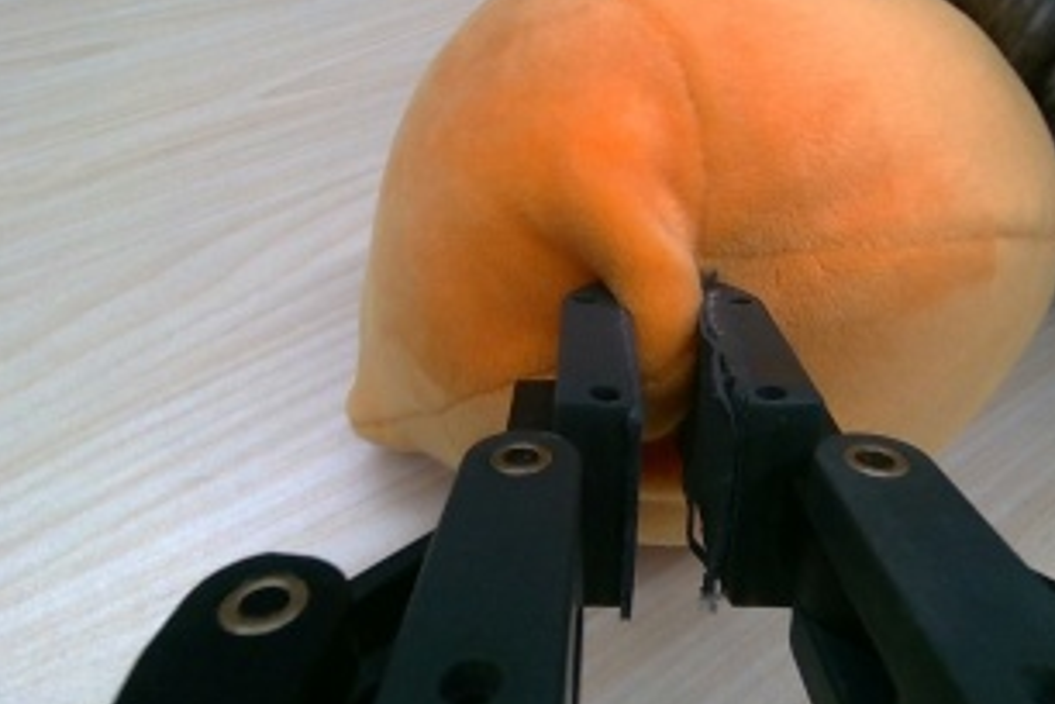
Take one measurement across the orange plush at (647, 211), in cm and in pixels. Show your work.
Physical size ≈ 11.1 cm
Endpoints: (406, 123), (1017, 347)
Size in pixels = sqrt((1017 - 406)^2 + (347 - 123)^2) = 651 px
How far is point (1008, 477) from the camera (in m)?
0.19
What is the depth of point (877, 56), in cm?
12.4
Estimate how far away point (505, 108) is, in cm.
10.9
